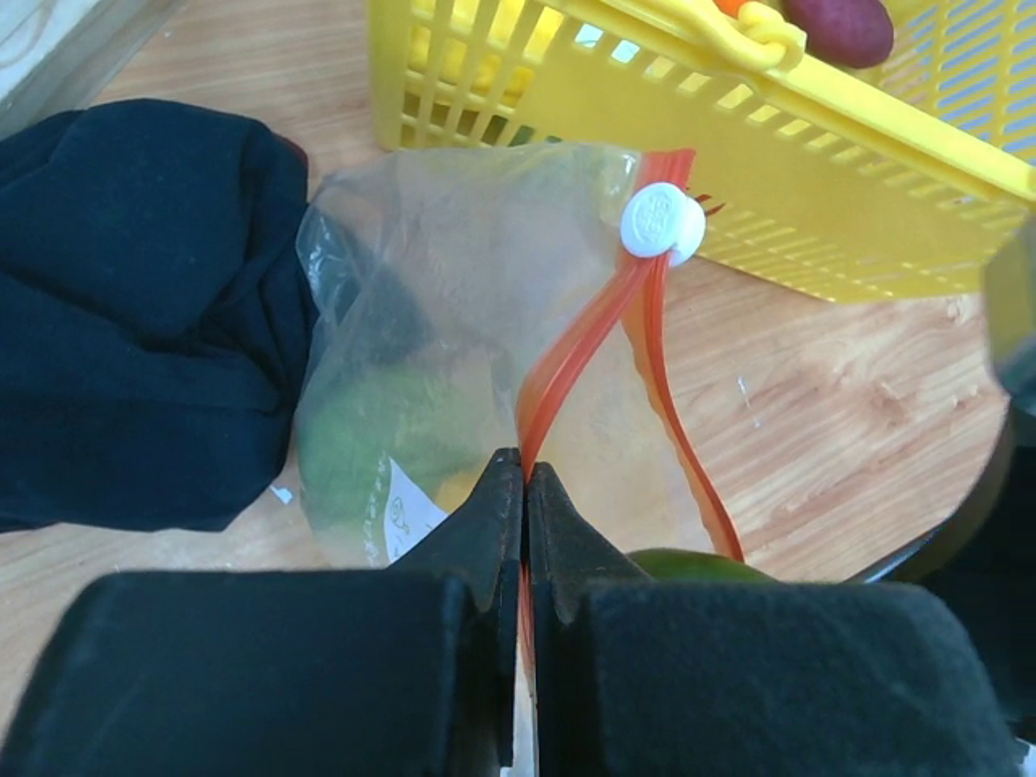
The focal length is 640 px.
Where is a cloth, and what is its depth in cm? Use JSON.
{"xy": [156, 311], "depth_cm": 27.1}
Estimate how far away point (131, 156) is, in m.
0.275
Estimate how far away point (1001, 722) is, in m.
0.031
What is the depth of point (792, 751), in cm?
2.9
